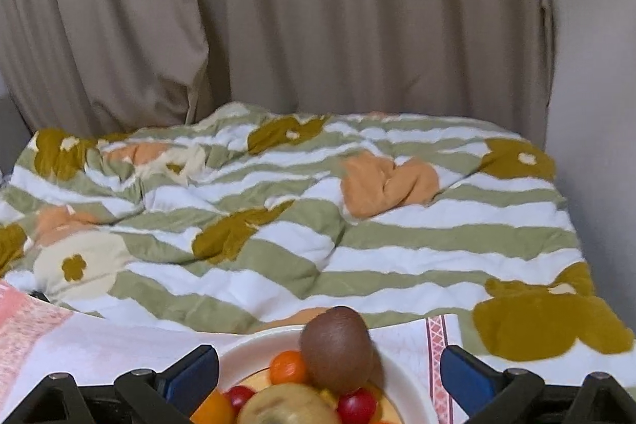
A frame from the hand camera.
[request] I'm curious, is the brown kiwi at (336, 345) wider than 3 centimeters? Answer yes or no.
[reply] yes
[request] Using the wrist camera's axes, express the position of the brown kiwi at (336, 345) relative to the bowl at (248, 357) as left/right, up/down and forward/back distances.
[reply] right 7 centimeters, up 2 centimeters and back 4 centimeters
